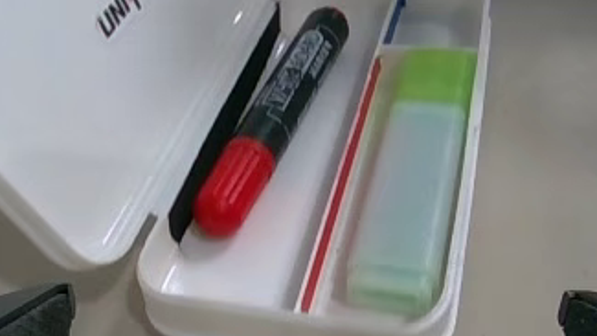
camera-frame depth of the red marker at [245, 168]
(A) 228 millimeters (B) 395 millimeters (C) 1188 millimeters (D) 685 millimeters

A

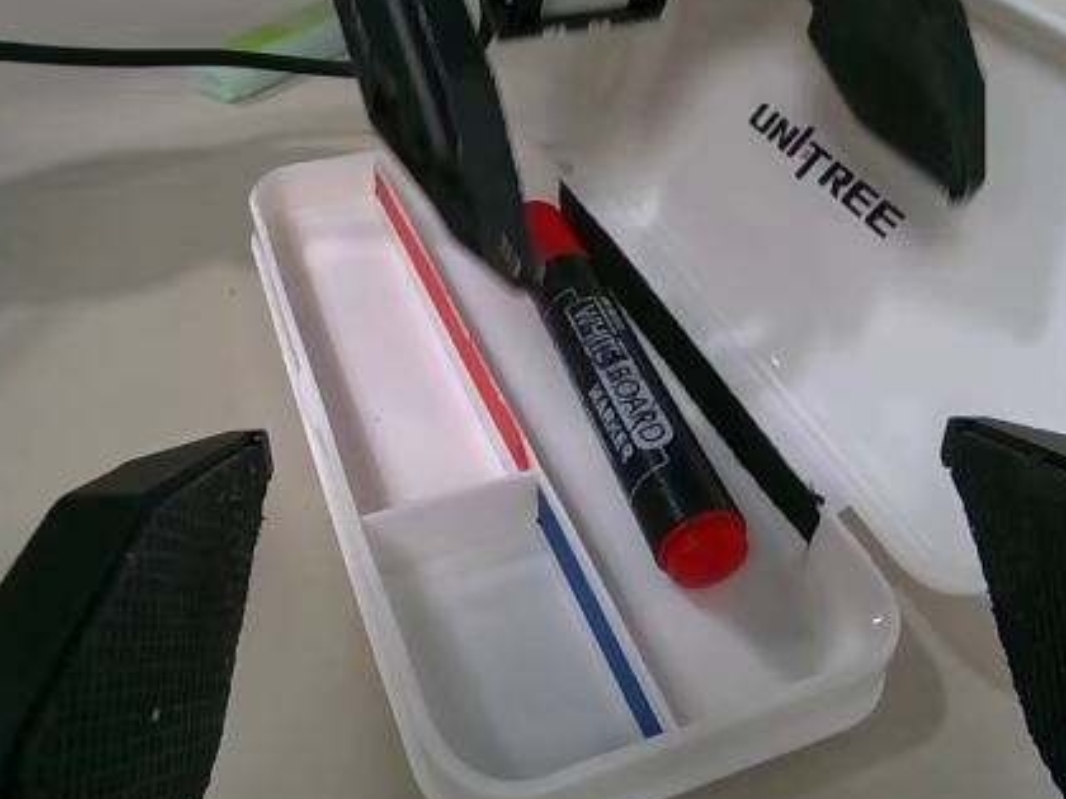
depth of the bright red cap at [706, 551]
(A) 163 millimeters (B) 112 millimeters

A

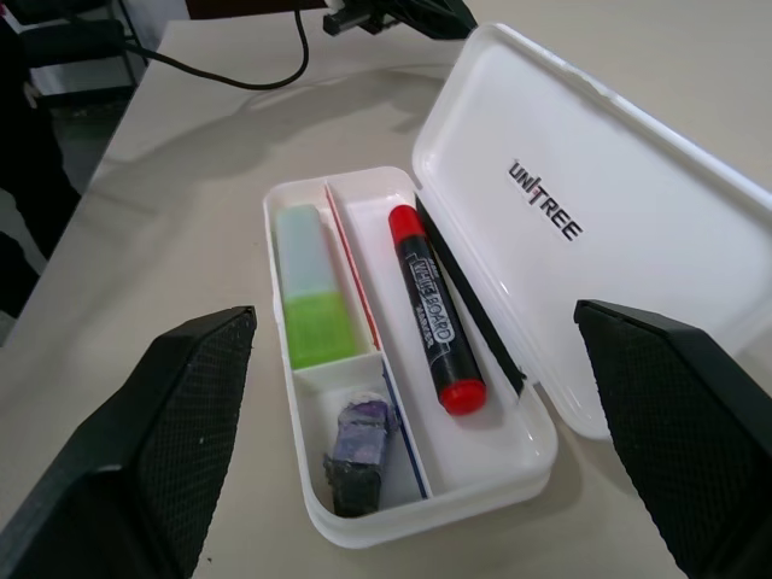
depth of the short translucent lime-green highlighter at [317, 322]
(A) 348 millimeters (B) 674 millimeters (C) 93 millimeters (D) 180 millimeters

D

